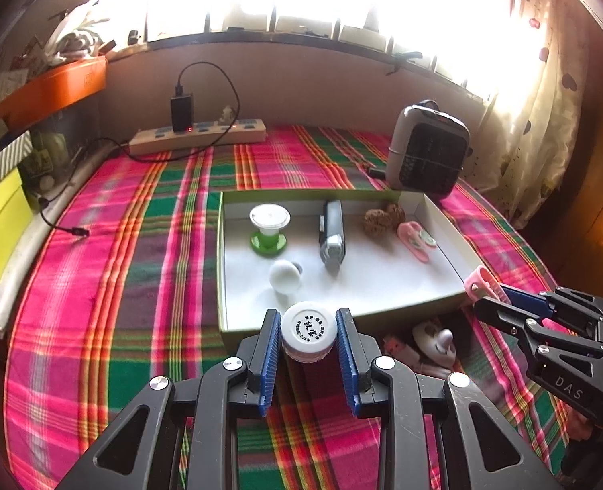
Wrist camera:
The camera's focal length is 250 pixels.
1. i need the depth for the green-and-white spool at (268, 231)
21.0 cm
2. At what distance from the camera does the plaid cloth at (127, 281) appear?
17.6 cm
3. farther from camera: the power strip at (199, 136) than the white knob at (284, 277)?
yes
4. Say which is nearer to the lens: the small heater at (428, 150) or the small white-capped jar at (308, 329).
the small white-capped jar
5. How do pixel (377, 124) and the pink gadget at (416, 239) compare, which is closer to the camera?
the pink gadget at (416, 239)
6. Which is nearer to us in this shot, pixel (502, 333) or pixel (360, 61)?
pixel (502, 333)
